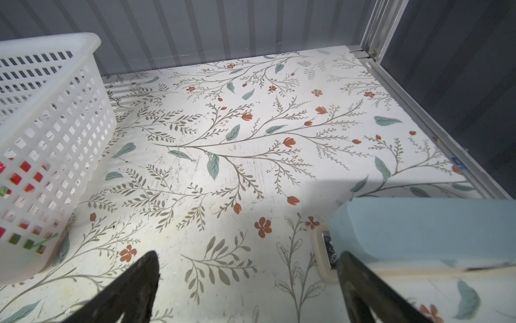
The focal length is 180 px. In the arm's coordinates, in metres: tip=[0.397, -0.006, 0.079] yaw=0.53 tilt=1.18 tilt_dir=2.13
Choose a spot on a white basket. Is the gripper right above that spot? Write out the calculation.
White basket: at (58, 122)
Spot straight below the gripper: (256, 284)
Gap right in the picture ≈ -0.180 m
Gap up in the picture ≈ 0.108 m
Picture right, in the arm's axes = (cos(yaw), sin(yaw)) = (cos(0.53), sin(0.53)) = (0.863, 0.506)
Picture up, in the arm's axes = (-sin(yaw), cos(yaw)) = (-0.506, 0.863)
Move = gap right × picture right + gap up × picture up = -0.180 × (0.863, 0.506) + 0.108 × (-0.506, 0.863) = (-0.210, 0.002) m
Goal = tip + move = (0.397, -0.006) + (-0.210, 0.002) = (0.187, -0.004) m
Distance to move = √((-0.210)² + 0.002²) = 0.210 m
Lined up (within 0.02 m)? 0.210 ≥ 0.02, so no
